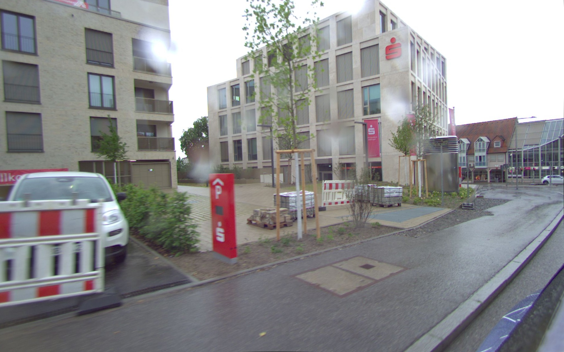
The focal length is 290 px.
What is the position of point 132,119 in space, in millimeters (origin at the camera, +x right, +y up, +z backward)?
(-10633, 3737, -21356)

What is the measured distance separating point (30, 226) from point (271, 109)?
5346 mm

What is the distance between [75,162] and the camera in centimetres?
1916

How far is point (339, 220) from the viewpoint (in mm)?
8745

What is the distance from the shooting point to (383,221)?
8.31 meters

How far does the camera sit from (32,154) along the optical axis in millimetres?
17834

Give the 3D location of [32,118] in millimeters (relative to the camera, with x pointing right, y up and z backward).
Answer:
(-15158, 3198, -17980)

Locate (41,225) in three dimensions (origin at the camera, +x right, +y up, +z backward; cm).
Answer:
(-239, -52, -295)

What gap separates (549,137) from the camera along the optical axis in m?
55.4

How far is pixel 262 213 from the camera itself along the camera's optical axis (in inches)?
319

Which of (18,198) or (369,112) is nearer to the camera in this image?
(18,198)

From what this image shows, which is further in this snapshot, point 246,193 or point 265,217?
point 246,193

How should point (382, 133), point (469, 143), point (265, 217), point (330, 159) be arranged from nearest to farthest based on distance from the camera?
1. point (265, 217)
2. point (382, 133)
3. point (330, 159)
4. point (469, 143)

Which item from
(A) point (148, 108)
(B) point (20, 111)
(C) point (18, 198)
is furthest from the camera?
(A) point (148, 108)

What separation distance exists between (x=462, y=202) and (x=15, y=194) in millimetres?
14882

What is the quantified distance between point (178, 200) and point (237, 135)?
35.9 metres

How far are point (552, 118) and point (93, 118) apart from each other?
7625cm

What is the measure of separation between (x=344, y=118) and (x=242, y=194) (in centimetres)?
1751

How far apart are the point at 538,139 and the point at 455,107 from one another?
5289 centimetres

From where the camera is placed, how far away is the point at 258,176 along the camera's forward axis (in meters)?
27.2

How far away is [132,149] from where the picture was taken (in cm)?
2132

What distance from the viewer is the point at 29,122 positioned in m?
17.9

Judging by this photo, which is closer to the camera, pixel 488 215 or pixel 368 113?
pixel 488 215
